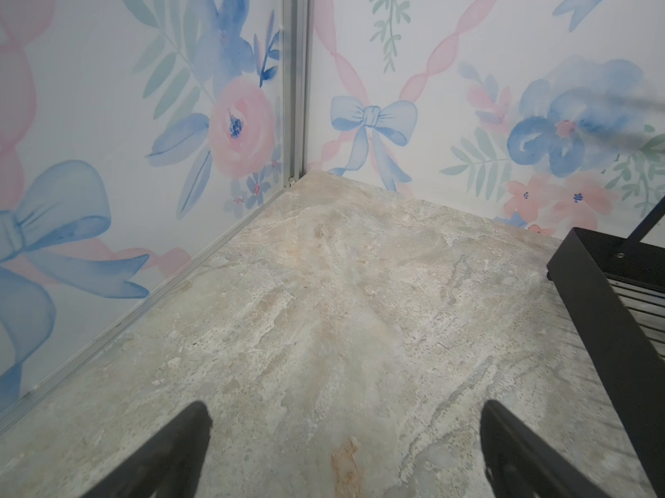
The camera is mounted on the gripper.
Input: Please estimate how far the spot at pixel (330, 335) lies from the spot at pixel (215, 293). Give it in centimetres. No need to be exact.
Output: about 11 centimetres
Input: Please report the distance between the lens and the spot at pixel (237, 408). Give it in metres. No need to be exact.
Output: about 0.19 metres
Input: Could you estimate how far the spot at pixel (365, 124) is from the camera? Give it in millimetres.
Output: about 463 millimetres
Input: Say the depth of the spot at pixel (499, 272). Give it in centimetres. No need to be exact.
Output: about 34 centimetres
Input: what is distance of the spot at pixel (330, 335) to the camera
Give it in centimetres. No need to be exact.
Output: about 24 centimetres
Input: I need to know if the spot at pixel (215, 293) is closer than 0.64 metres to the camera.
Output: yes
